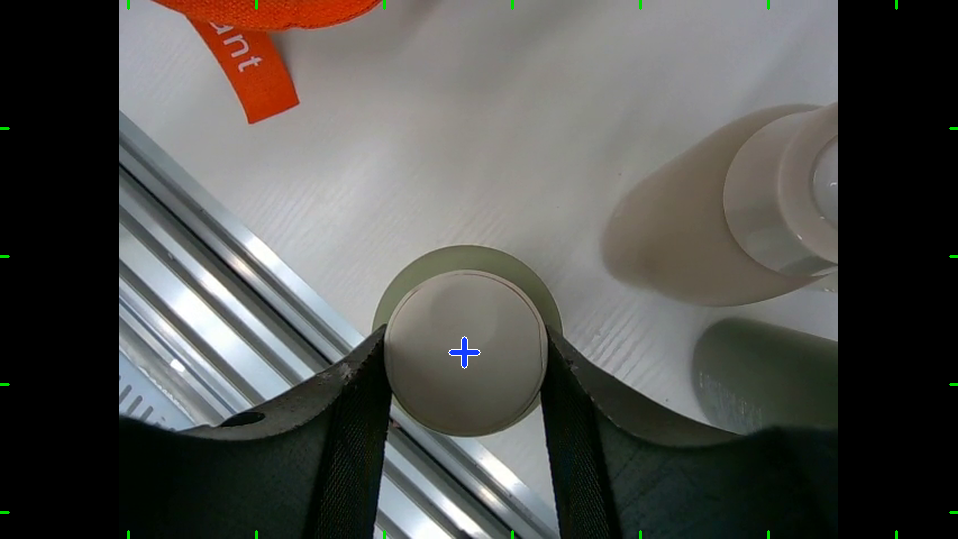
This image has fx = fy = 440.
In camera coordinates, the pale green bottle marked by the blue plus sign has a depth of 12.6 cm.
